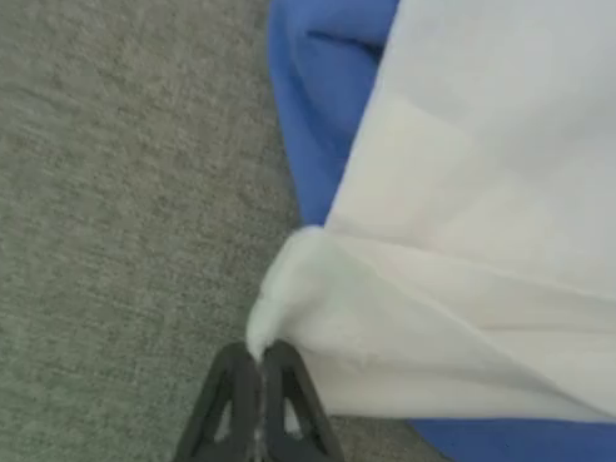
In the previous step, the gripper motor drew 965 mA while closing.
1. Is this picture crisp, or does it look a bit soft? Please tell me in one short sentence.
The picture looks soft and somewhat blurry.
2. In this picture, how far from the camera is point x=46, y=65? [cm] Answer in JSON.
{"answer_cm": 10.2}
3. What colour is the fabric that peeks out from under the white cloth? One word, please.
Blue
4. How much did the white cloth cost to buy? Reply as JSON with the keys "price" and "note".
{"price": null, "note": "The photo can't show what the cloth cost."}
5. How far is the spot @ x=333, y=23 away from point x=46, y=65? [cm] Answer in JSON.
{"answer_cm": 4.8}
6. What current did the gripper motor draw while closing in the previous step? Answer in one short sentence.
The gripper motor drew 965 mA while closing.
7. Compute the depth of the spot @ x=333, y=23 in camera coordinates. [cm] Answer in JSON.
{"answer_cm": 10.4}
